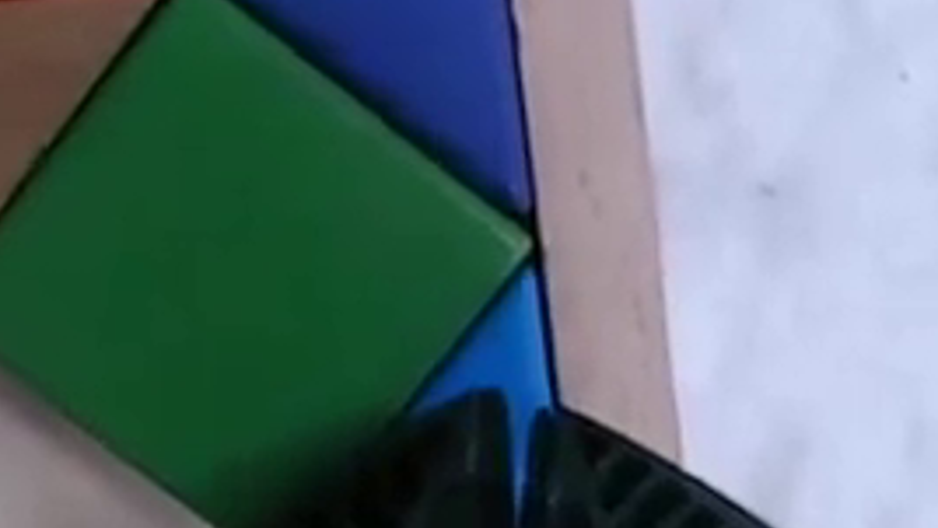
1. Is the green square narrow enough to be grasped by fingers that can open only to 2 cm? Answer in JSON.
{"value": false}
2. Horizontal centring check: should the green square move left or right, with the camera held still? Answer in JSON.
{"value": "right"}
